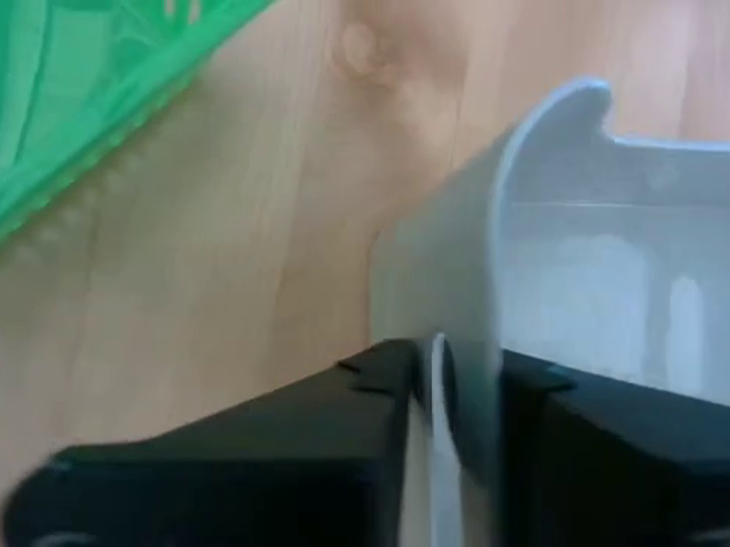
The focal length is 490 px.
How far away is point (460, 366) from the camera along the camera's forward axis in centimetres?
8.9

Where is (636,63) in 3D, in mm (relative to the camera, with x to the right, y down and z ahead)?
(120, -93, 213)

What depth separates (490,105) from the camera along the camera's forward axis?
17.9 centimetres

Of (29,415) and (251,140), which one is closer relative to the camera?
(29,415)

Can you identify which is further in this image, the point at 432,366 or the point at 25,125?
the point at 25,125

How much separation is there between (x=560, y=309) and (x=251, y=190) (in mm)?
109

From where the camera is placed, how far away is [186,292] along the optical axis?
135 mm

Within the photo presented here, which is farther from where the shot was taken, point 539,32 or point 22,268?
point 539,32

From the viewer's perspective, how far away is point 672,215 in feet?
0.587

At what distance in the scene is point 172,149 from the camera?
135 mm

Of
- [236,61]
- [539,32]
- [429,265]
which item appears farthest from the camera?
[539,32]

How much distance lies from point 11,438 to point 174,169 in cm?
7.7

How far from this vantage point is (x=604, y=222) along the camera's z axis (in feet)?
0.564

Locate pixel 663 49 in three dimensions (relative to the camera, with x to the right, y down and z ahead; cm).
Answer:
(13.7, -10.3, 22.1)

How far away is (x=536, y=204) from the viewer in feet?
0.542

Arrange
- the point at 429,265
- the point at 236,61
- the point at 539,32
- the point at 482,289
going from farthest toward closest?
the point at 539,32 > the point at 236,61 > the point at 429,265 > the point at 482,289

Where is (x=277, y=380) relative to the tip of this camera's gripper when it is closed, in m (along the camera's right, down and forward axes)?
(-0.038, 0.011, 0.035)

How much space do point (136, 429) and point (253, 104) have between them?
0.313 feet

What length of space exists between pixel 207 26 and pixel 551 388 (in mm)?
95

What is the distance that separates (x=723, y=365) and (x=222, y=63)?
0.209 m

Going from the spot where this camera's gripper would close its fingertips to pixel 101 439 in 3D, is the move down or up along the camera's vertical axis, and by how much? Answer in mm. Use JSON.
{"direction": "down", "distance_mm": 23}

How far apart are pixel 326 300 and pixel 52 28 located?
0.100m

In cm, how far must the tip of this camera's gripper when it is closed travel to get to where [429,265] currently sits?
2.2

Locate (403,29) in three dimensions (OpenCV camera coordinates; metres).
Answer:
(0.013, -0.082, 0.165)

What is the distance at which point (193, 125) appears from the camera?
13.8cm

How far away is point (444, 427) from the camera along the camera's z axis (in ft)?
0.286

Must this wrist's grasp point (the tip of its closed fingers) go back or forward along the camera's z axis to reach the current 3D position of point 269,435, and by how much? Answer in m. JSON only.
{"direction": "back", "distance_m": 0.061}
